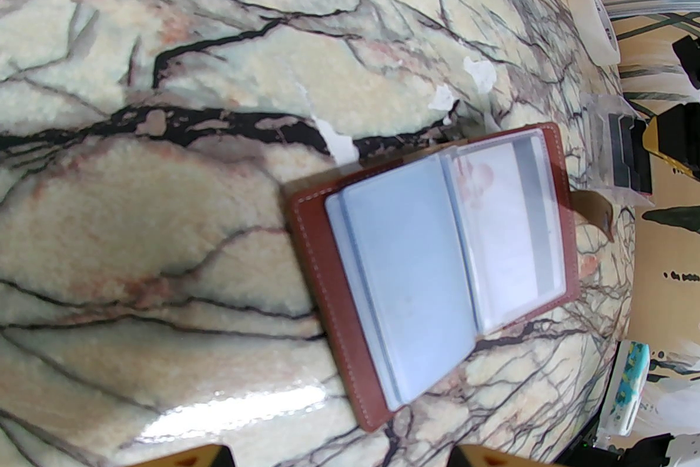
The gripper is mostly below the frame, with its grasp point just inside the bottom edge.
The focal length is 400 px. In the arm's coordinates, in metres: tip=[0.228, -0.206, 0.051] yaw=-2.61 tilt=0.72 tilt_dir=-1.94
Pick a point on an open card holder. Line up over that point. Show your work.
Open card holder: pixel (428, 267)
Spot straight below the gripper: (245, 396)
Gap right in the picture: about 0.077 m
Gap up in the picture: about 0.044 m
Picture right, in the arm's axes = (cos(yaw), sin(yaw)) = (cos(-2.61), sin(-2.61)) = (-0.862, -0.507)
Picture up, in the arm's axes = (-sin(yaw), cos(yaw)) = (0.507, -0.862)
Move = gap right * picture right + gap up * picture up = 0.077 * (-0.862, -0.507) + 0.044 * (0.507, -0.862) = (-0.044, -0.077) m
Target = tip + move = (0.228, -0.206) + (-0.044, -0.077) = (0.184, -0.283) m
Distance to move = sqrt((-0.044)^2 + (-0.077)^2) = 0.089 m
Lined up to begin with (within 0.02 m)? 0.089 >= 0.02, so no
